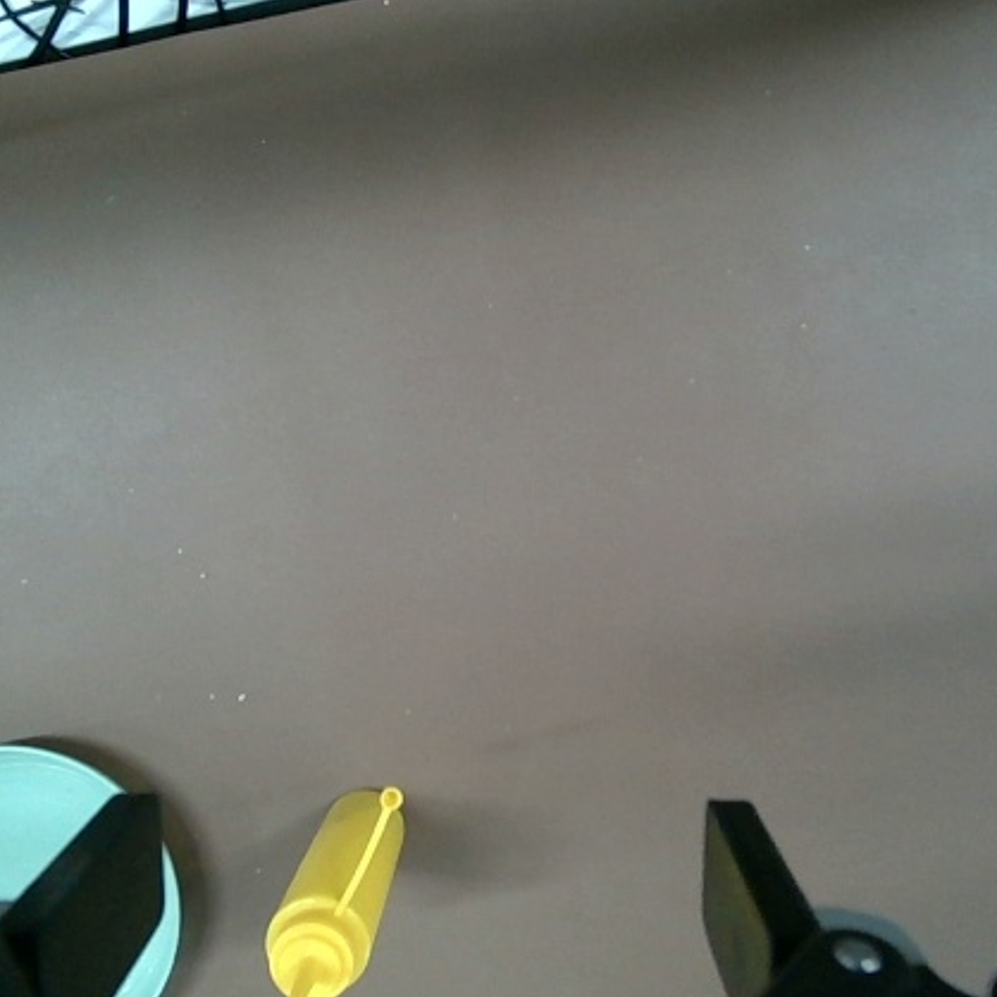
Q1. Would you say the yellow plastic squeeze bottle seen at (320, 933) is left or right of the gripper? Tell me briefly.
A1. Left, that's it.

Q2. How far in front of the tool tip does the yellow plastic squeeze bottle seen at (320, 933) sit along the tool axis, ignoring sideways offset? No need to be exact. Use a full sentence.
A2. The yellow plastic squeeze bottle seen at (320, 933) is 23 centimetres ahead.

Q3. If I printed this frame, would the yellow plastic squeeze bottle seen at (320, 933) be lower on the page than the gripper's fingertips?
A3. Yes.

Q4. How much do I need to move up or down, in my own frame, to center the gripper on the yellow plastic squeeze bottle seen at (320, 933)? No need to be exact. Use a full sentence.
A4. The yellow plastic squeeze bottle seen at (320, 933) is 17 centimetres down.

